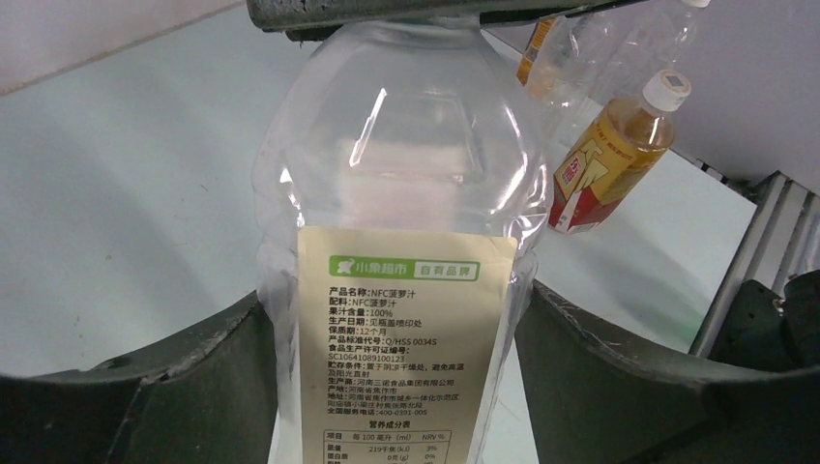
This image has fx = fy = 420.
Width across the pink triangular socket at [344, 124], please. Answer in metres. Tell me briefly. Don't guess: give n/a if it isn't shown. n/a
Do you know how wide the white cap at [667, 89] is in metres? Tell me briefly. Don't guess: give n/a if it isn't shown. Around 0.030 m across.
